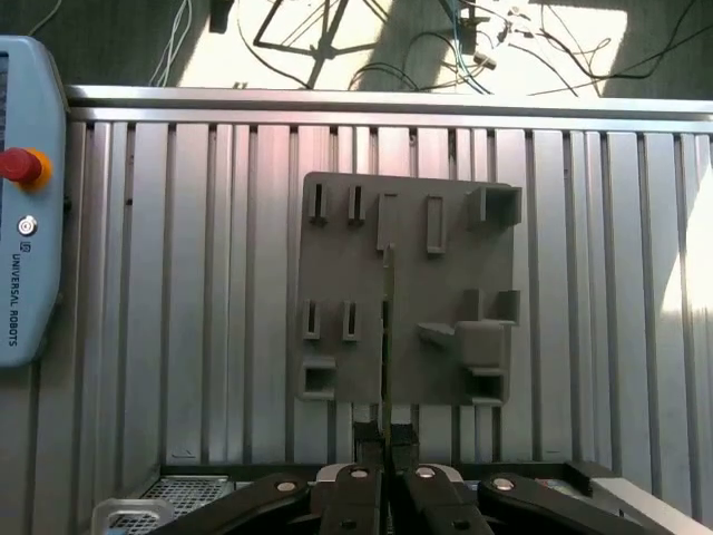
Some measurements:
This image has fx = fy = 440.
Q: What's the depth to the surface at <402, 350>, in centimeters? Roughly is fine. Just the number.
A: 42
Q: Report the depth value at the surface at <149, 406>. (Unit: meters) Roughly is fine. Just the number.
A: 0.41
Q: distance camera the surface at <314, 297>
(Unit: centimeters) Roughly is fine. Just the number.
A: 42
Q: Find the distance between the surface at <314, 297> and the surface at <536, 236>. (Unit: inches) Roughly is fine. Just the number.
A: 9
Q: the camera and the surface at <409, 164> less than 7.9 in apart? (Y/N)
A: N
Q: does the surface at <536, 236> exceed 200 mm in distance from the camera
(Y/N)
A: Y
